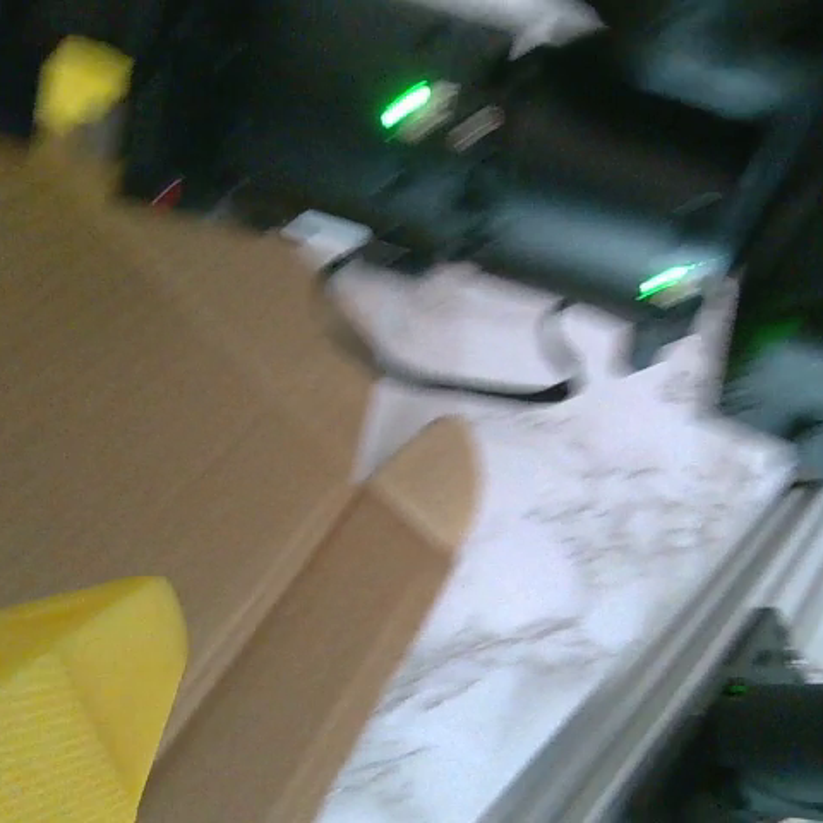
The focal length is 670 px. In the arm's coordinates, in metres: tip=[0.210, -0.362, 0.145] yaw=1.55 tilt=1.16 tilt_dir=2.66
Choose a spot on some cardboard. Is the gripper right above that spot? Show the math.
Cardboard: pixel (167, 410)
Going straight down, the gripper lands at: (160, 664)
Offset right in the image ≈ -0.015 m
Offset up in the image ≈ 0.072 m
Image right, in the arm's axes = (cos(yaw), sin(yaw)) = (cos(1.55), sin(1.55)) = (0.021, 1.000)
Image up, in the arm's axes = (-sin(yaw), cos(yaw)) = (-1.000, 0.021)
Move = offset right × image right + offset up × image up = -0.015 × (0.021, 1.000) + 0.072 × (-1.000, 0.021) = (-0.072, -0.013) m
Goal = tip + move = (0.210, -0.362) + (-0.072, -0.013) = (0.138, -0.375) m
Length of the move = √((-0.072)² + (-0.013)²) = 0.073 m
Lined up (within 0.02 m)? 0.073 ≥ 0.02, so no
